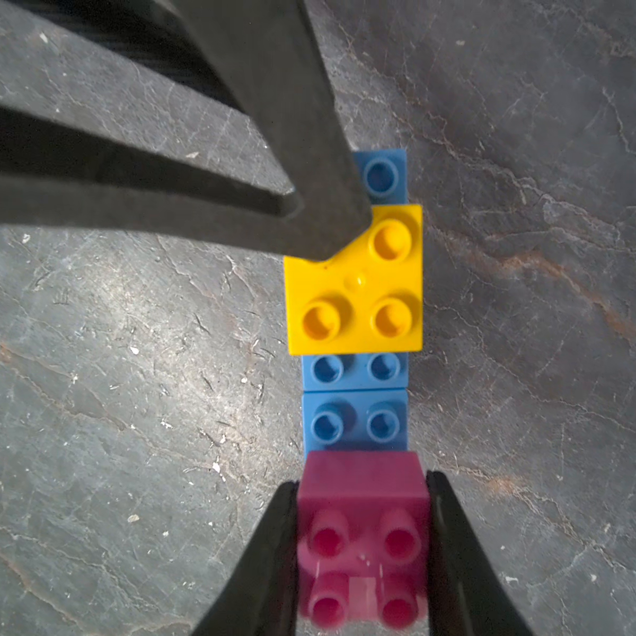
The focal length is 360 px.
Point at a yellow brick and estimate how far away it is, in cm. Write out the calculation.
Pixel: (353, 299)
Opposite edges: (284, 281), (421, 278)
Span in pixels = √((421 − 284)² + (281 − 278)²) = 137 px
True span ≈ 3.2 cm
Depth = focal length × true span ÷ span in pixels = 360 × 3.2 ÷ 137 = 8.4 cm
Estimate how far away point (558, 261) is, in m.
0.178
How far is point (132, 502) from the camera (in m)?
0.194
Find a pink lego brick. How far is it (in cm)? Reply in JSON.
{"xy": [363, 495], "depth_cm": 8.6}
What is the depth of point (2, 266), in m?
0.176
